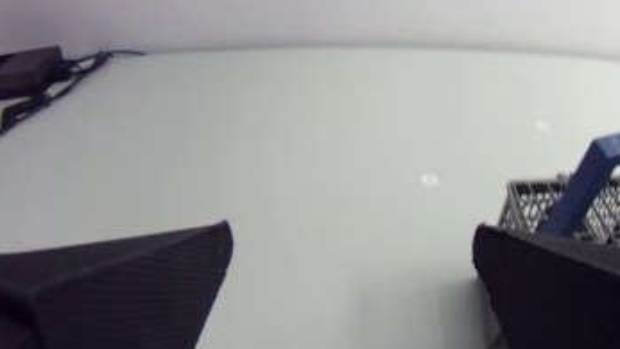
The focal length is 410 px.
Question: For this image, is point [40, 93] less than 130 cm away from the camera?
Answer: yes

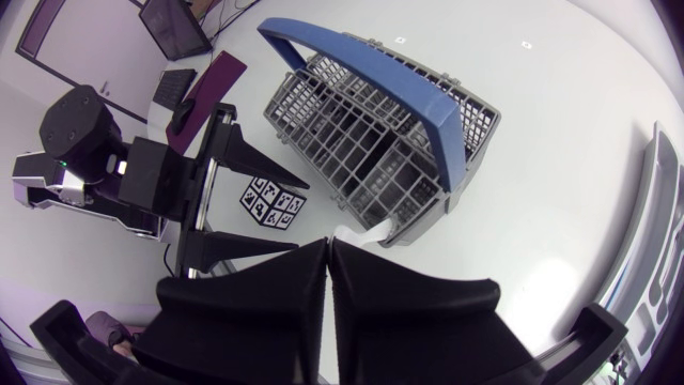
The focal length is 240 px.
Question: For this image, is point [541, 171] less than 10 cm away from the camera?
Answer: no

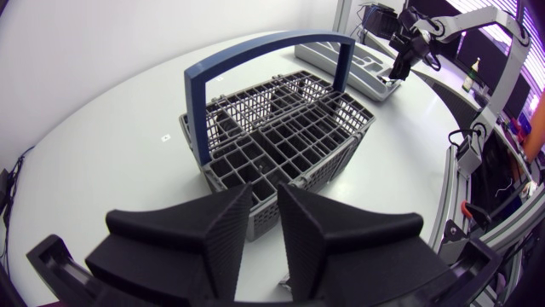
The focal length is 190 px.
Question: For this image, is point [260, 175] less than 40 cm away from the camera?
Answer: yes

